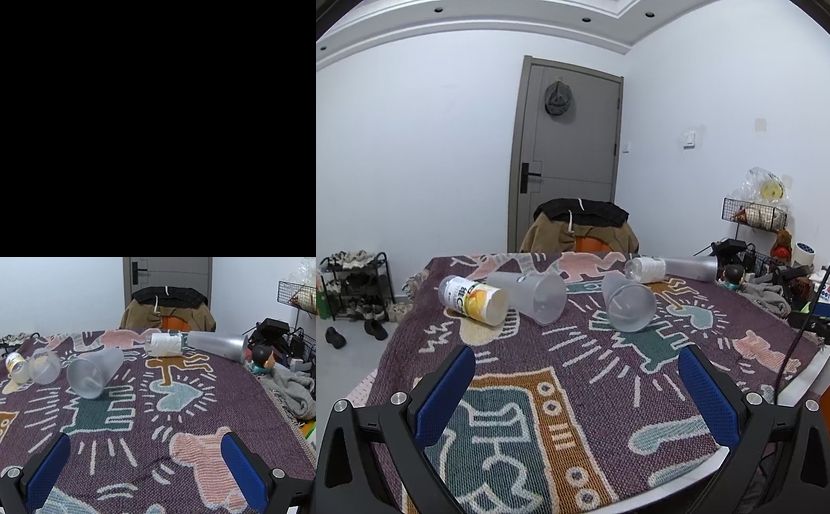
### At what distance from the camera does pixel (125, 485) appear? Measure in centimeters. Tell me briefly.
Depth: 20.4 centimetres.

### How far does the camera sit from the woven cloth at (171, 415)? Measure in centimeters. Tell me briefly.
31.3 centimetres or so.

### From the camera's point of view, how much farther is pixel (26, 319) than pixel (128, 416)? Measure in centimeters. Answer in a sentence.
I'd say 128.7 centimetres.

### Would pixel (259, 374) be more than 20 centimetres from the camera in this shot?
yep

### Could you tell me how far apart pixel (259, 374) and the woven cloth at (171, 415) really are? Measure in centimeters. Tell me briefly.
Roughly 27.0 centimetres.

